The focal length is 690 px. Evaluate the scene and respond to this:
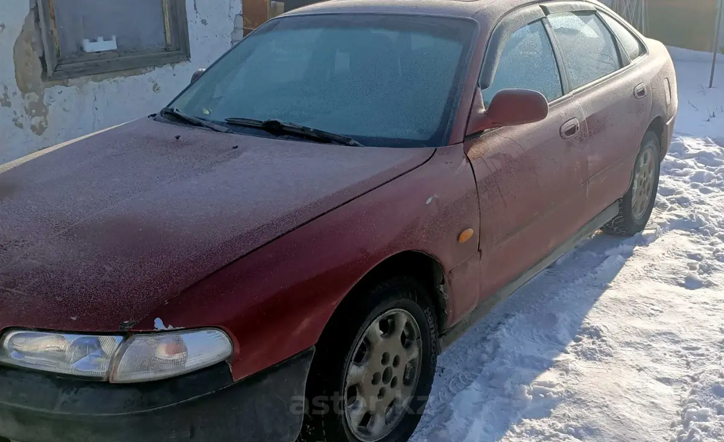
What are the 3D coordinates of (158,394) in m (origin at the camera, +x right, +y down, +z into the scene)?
(-0.56, 0.47, 1.87)

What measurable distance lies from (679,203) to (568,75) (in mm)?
2138

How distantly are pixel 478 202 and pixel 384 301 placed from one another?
68 centimetres

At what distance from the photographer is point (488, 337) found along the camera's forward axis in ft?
11.3

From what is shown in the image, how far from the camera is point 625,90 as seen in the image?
13.3ft

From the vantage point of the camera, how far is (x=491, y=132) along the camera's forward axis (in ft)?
9.77

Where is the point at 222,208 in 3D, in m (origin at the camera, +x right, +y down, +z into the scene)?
(-0.47, -0.04, 2.31)

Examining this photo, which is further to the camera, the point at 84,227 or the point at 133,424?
the point at 84,227

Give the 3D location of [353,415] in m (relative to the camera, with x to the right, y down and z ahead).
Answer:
(-0.03, 0.68, 2.41)

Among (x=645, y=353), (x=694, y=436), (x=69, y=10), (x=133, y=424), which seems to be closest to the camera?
(x=133, y=424)

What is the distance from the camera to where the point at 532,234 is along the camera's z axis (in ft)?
10.6

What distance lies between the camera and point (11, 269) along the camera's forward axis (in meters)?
2.06

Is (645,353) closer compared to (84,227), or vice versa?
(84,227)

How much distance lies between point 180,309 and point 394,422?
108cm

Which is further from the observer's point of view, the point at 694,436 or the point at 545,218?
the point at 545,218

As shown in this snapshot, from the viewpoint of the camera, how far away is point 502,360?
10.5 feet

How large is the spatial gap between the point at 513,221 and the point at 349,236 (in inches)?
41.6

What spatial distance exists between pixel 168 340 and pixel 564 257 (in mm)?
3134

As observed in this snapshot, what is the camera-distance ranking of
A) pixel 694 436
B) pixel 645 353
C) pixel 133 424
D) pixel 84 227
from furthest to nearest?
pixel 645 353 → pixel 694 436 → pixel 84 227 → pixel 133 424

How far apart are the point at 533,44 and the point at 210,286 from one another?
2.26 metres

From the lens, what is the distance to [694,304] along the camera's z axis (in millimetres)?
3719

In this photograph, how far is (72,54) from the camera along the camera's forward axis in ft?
19.7

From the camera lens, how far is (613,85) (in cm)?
396
